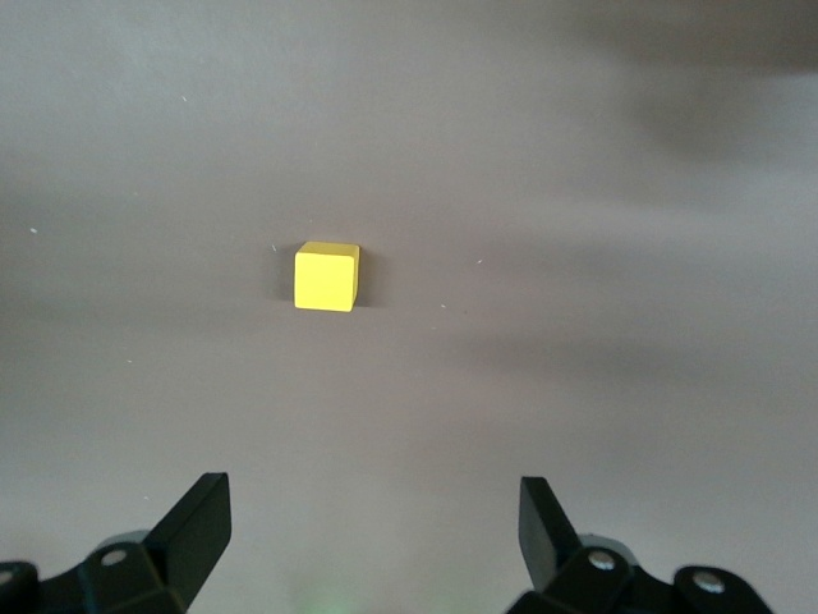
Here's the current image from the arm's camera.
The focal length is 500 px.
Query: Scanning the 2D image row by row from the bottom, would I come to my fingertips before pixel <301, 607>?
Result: No.
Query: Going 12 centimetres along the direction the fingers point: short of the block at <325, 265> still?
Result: Yes.
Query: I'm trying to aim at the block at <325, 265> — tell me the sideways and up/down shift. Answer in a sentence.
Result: For a straight-on approach to the block at <325, 265>, shift the end effector 5.9 centimetres to the left and 6.7 centimetres up.
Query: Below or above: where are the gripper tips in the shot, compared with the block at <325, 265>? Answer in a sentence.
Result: In the shot, the gripper tips are below the block at <325, 265>.
